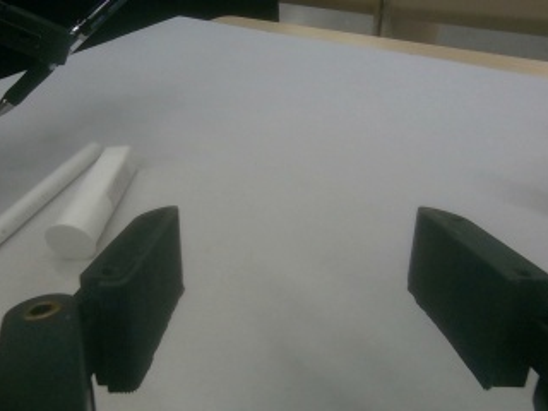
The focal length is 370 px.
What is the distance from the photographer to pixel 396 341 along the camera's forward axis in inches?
6.20

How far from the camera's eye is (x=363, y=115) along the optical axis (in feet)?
1.001

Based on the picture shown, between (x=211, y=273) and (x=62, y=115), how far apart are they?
0.875 feet

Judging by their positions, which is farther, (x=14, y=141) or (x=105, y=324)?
(x=14, y=141)

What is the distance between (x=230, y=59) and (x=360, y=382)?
38.1 cm

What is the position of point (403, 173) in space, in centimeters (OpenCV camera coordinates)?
(8.3, -2.1, 24.3)

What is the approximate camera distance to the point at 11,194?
262mm

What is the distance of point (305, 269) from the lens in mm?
190

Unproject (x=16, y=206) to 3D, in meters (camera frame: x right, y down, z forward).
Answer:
(-0.164, 0.001, 0.231)

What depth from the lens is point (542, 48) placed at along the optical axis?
186.3cm

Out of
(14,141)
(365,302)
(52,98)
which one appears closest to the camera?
(365,302)

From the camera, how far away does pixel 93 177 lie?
0.752 ft

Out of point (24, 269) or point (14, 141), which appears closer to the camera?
point (24, 269)

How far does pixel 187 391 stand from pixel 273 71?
328mm

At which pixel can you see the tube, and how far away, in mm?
(7,221), 223 mm

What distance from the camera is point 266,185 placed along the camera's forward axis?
0.246 metres

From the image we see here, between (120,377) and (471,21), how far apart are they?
1.736 meters

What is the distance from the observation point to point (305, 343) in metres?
0.160
